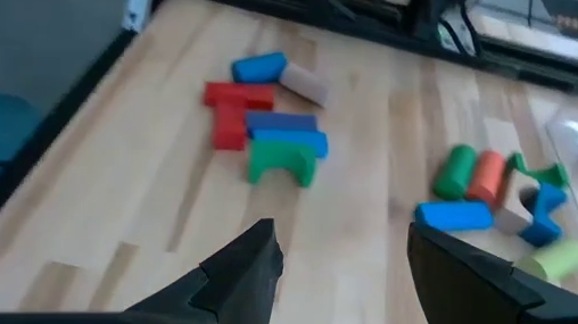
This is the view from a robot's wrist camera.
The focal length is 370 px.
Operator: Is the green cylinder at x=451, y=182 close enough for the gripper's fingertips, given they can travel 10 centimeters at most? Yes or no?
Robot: No.
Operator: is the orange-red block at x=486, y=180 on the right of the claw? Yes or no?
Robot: Yes.
